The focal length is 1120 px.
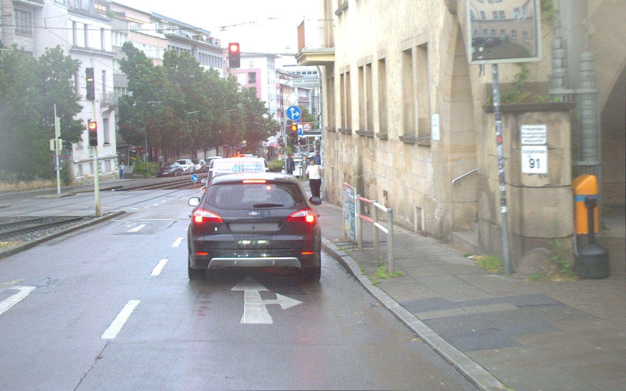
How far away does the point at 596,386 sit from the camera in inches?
307

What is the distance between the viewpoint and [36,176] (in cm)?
7867

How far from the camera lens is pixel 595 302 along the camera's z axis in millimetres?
12008

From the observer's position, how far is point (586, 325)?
411 inches

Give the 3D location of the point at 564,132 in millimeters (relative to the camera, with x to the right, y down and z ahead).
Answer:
(3087, -716, 13574)

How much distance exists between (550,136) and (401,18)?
36.2 feet

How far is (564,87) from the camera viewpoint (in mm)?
14414

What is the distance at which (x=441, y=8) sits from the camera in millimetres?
19688

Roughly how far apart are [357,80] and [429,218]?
43.5 ft

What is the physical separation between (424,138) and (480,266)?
6260 millimetres

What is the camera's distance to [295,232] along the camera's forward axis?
14.2 metres

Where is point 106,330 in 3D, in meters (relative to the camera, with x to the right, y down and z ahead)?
(-2.02, 1.37, 11.05)

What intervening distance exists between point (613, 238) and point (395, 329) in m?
5.37

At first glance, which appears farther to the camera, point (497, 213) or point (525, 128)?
point (497, 213)

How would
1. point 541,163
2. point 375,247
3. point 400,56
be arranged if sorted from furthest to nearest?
point 400,56 → point 375,247 → point 541,163

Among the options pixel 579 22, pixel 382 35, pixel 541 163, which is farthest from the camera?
pixel 382 35

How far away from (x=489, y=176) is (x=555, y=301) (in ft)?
13.5

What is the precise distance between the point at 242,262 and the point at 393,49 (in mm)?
13010

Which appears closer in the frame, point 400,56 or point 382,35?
point 400,56

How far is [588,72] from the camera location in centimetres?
1466

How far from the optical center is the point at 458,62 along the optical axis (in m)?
18.3

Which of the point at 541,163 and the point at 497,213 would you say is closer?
the point at 541,163

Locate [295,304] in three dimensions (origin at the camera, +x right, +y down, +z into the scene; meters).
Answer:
(-0.19, 1.39, 13.89)
